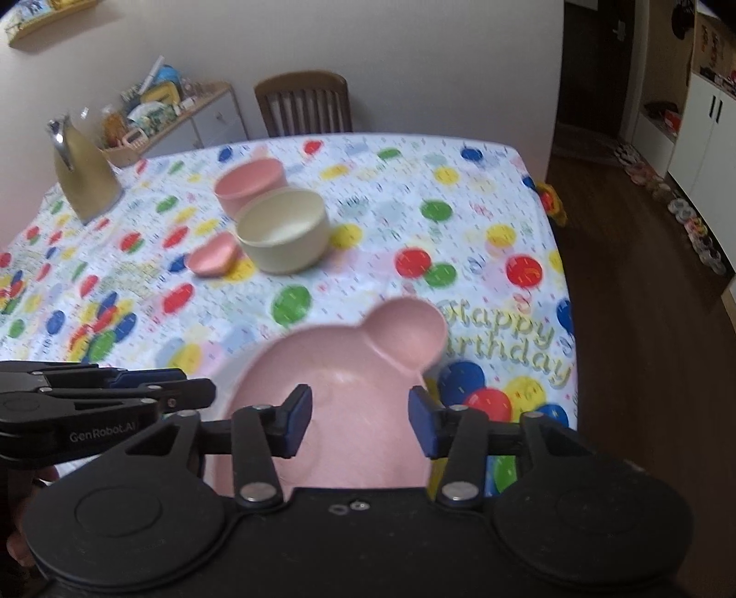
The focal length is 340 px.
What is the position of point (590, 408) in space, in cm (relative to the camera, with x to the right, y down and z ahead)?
(76.0, 31.5, 91.8)

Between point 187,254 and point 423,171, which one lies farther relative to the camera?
point 423,171

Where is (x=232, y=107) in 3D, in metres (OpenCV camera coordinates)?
(-0.537, -0.859, 1.171)

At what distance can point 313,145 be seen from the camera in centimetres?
59.9

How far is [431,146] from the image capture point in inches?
21.63

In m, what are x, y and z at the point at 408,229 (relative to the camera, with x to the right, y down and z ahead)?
(0.058, -0.104, 0.413)

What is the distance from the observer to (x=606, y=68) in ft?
5.305

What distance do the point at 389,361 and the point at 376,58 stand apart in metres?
1.185

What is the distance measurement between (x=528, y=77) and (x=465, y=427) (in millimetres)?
1301

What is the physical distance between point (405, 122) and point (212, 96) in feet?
2.536

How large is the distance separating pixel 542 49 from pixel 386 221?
3.408 feet

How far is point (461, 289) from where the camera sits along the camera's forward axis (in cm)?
34.7

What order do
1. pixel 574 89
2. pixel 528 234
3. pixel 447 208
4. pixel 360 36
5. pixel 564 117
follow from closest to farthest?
pixel 528 234
pixel 447 208
pixel 360 36
pixel 574 89
pixel 564 117

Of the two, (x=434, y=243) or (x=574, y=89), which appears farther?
(x=574, y=89)

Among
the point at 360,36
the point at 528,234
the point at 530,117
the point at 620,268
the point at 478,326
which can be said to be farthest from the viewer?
the point at 620,268

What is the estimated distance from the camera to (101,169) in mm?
574

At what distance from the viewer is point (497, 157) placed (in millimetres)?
509

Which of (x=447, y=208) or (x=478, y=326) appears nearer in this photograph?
(x=478, y=326)

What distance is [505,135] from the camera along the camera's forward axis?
3.601 feet

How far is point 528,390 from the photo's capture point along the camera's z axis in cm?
26.8

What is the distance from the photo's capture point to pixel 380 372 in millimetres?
264

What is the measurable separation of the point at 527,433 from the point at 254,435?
69 millimetres

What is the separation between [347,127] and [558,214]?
2.868 feet
